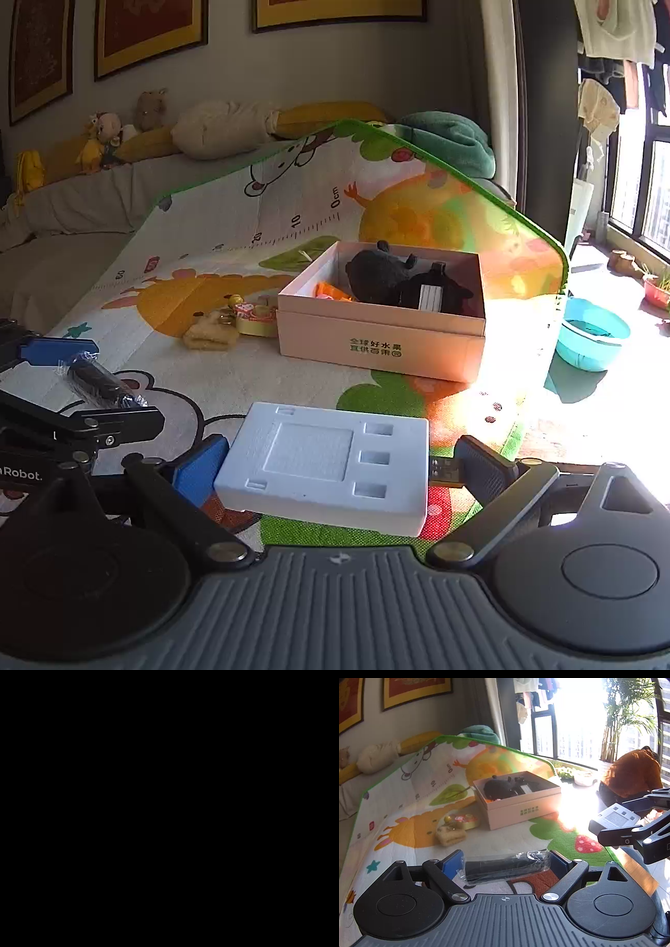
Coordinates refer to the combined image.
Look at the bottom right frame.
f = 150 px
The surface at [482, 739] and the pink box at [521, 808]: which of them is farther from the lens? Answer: That would be the surface at [482, 739].
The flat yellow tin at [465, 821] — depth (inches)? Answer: That's 13.7 inches.
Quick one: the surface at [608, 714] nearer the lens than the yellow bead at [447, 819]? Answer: no
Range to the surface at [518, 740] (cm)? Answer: It's roughly 126.3 centimetres from the lens.
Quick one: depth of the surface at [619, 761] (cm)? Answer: 92.3 centimetres.
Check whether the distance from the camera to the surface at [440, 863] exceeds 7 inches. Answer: no
